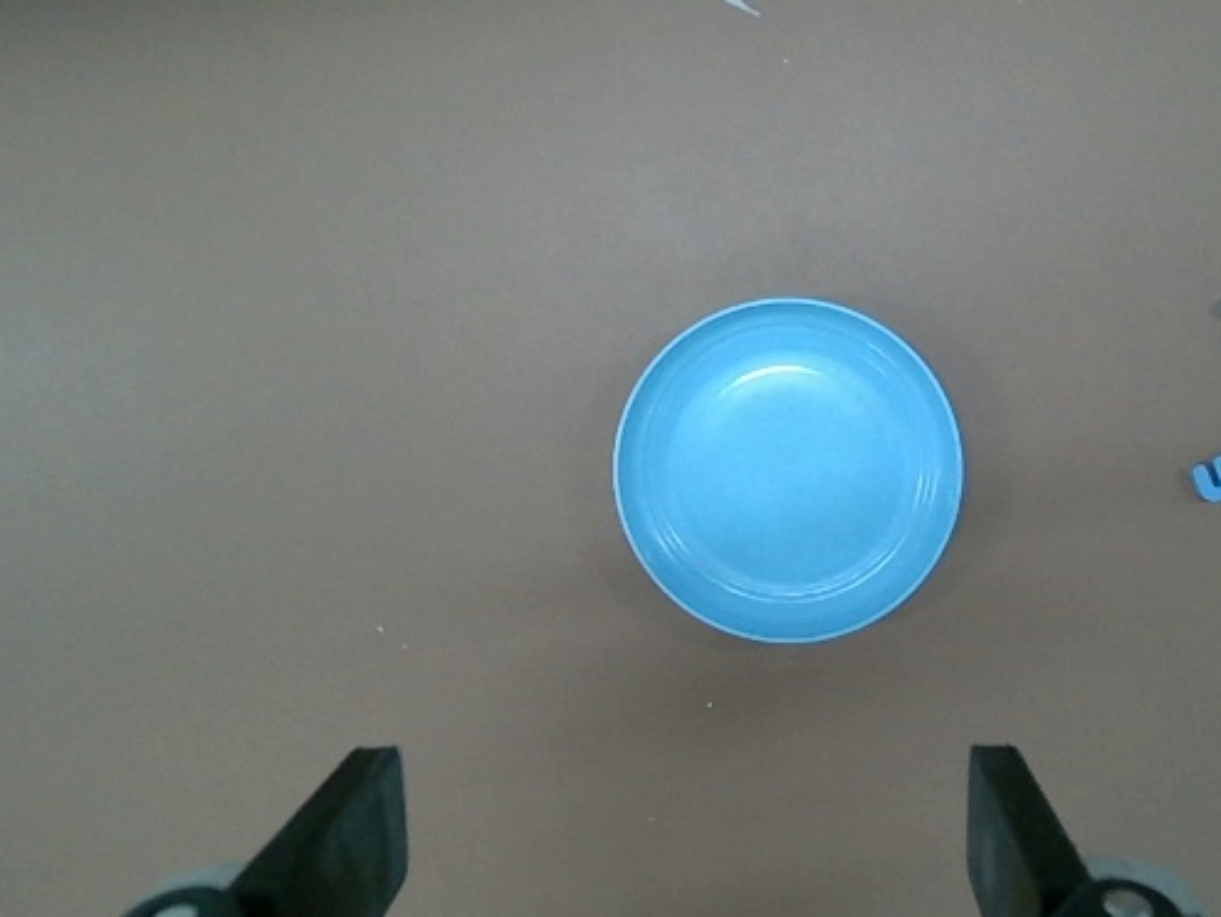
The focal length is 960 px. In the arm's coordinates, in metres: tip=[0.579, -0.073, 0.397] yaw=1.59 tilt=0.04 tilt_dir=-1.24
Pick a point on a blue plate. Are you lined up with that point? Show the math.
Blue plate: pixel (787, 446)
Spot straight below the gripper: (759, 444)
Gap right in the picture ≈ 0.016 m
Gap up in the picture ≈ -0.001 m
Picture right, in the arm's axes = (cos(yaw), sin(yaw)) = (cos(1.59), sin(1.59)) = (-0.019, 1.000)
Picture up, in the arm's axes = (-sin(yaw), cos(yaw)) = (-1.000, -0.019)
Move = gap right × picture right + gap up × picture up = 0.016 × (-0.019, 1.000) + (-0.001) × (-1.000, -0.019) = (0.001, 0.016) m
Goal = tip + move = (0.579, -0.073) + (0.001, 0.016) = (0.580, -0.057) m
Distance to move = √(0.001² + 0.016²) = 0.016 m
Lined up (within 0.02 m)? 0.016 < 0.02, so yes
